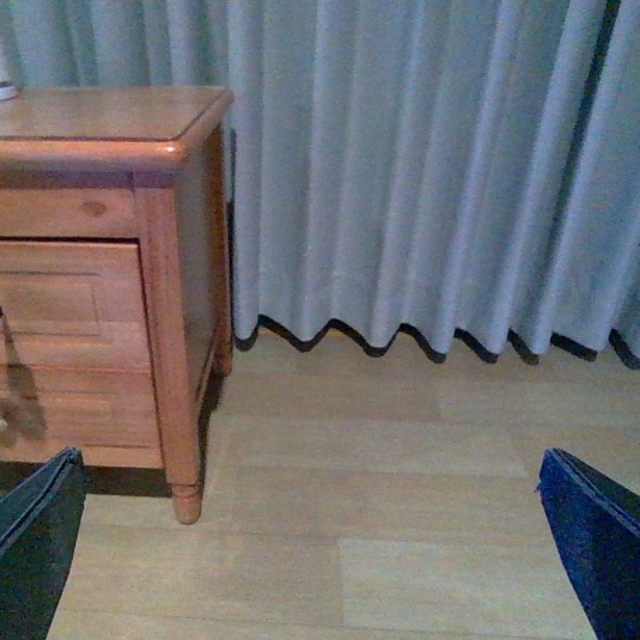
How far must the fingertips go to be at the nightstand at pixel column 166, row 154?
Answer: ~416 millimeters
